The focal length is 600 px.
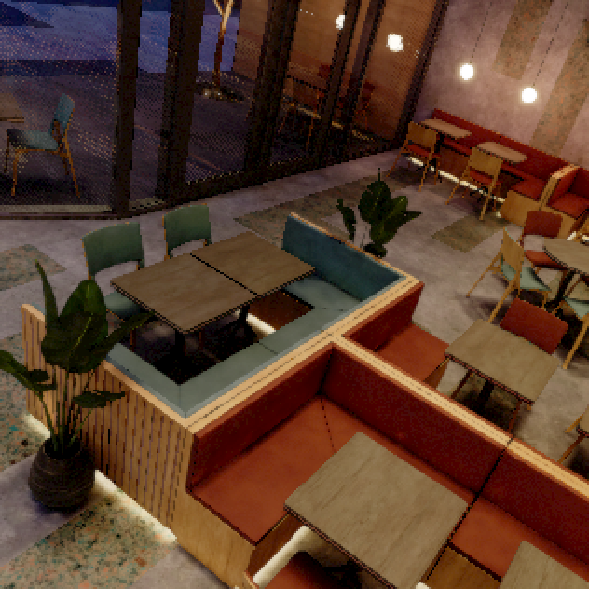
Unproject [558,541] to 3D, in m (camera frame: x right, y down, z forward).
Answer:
(1.41, 1.32, 3.00)

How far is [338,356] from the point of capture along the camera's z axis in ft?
11.6

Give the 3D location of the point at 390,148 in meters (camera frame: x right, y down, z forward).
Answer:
(1.65, -2.41, 10.11)

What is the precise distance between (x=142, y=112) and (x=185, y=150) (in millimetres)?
2936

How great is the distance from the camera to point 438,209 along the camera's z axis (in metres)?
8.27

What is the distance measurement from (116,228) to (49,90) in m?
5.63

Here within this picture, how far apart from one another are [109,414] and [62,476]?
1.20 feet

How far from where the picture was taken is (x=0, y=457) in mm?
3359

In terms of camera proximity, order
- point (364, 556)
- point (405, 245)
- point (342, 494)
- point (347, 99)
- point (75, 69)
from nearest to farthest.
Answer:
1. point (364, 556)
2. point (342, 494)
3. point (405, 245)
4. point (347, 99)
5. point (75, 69)

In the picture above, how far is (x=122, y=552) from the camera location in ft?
9.84

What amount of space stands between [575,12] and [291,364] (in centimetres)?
772

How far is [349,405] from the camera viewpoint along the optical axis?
3.59m

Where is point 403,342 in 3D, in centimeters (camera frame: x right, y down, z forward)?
(83, 37, 439)

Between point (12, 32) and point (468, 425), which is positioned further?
point (12, 32)

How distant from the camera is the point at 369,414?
3.51m

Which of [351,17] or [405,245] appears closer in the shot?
[405,245]

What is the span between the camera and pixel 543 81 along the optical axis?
8849 millimetres

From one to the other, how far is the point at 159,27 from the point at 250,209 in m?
11.2

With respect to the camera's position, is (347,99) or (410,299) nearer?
(410,299)

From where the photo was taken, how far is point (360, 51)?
8259mm

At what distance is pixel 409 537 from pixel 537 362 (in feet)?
6.38

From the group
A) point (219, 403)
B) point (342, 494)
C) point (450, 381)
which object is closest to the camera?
point (342, 494)

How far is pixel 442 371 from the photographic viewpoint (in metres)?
4.54
